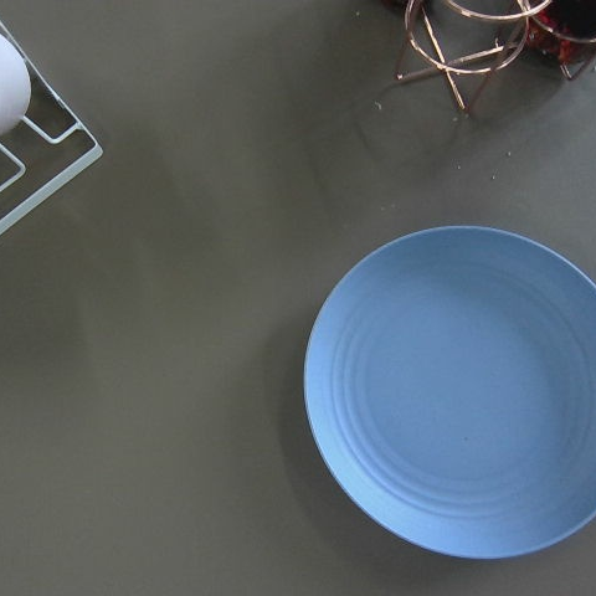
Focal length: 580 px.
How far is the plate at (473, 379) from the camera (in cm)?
38.8
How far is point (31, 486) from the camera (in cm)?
41.3
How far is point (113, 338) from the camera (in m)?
0.43
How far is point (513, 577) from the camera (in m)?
0.39
